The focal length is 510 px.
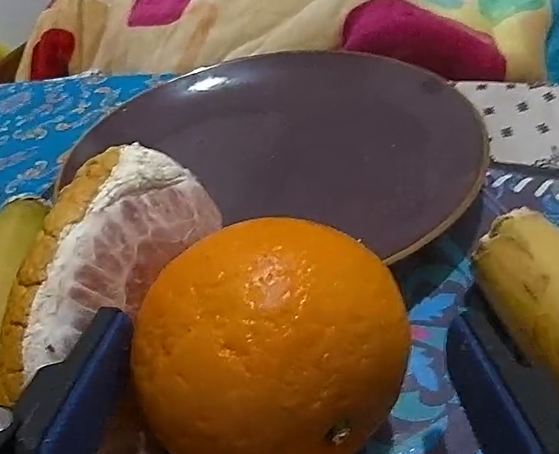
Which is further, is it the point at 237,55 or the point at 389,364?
the point at 237,55

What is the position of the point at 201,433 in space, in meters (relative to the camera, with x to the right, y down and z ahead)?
(-0.016, 0.041, 0.095)

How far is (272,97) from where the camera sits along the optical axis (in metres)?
0.28

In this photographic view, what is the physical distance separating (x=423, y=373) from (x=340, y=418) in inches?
2.39

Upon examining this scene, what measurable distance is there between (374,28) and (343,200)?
0.882 feet

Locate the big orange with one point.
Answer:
[270,355]

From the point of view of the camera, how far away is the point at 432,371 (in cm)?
14.9

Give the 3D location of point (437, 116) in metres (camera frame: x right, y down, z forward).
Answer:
(0.076, -0.052, 0.231)

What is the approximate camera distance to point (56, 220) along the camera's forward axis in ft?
0.40

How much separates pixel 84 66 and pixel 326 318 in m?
0.67

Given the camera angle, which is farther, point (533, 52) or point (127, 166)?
point (533, 52)

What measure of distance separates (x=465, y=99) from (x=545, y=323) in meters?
0.14

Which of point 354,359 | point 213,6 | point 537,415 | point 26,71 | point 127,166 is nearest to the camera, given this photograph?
point 537,415

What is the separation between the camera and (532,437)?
69 millimetres

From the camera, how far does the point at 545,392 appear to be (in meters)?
0.08

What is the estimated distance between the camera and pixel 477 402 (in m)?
0.09

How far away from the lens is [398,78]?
0.859ft

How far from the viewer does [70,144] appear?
0.967ft
